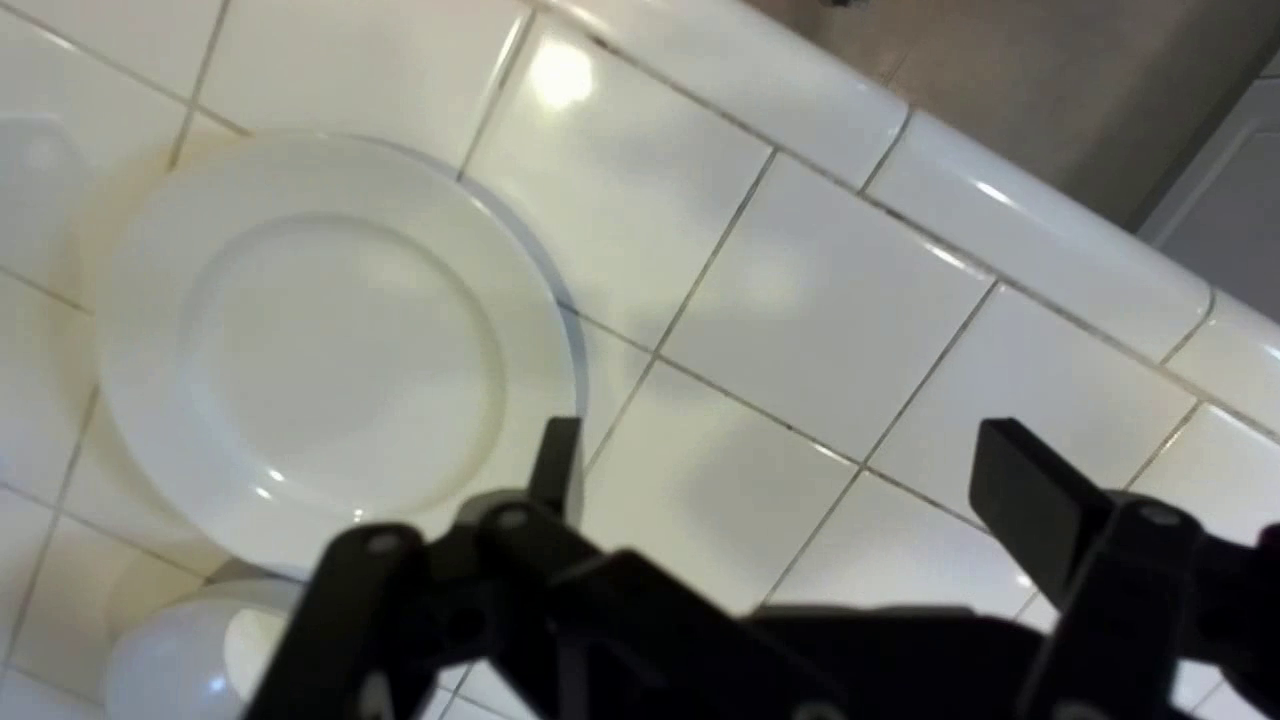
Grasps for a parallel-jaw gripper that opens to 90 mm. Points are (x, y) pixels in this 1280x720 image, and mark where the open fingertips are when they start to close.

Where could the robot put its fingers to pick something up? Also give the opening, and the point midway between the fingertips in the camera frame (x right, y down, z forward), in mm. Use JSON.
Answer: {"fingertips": [[179, 572], [222, 614]], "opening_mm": 31, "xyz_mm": [-227, 119, 378]}

